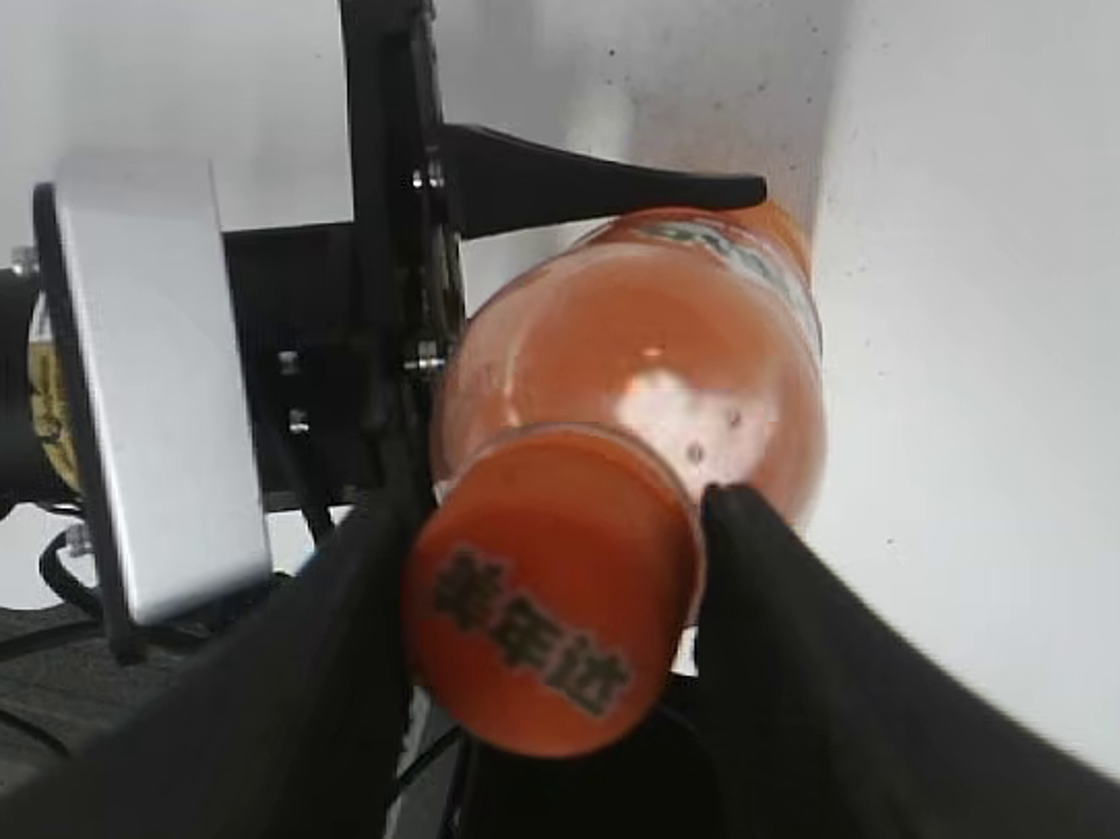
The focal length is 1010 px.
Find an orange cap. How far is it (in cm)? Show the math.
Position in the image: (554, 575)
Opposite edges: (491, 742), (609, 433)
Apparent size = sqrt((609 - 491)**2 + (742 - 433)**2) = 331 px
Actual size ~ 3.5 cm
Distance from the camera = focal length * actual size / apparent size = 1010 * 3.5 / 331 = 10.7 cm
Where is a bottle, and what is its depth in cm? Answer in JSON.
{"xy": [641, 373], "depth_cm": 14.2}
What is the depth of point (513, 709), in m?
0.104
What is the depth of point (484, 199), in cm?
22.8
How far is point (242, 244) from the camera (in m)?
0.223
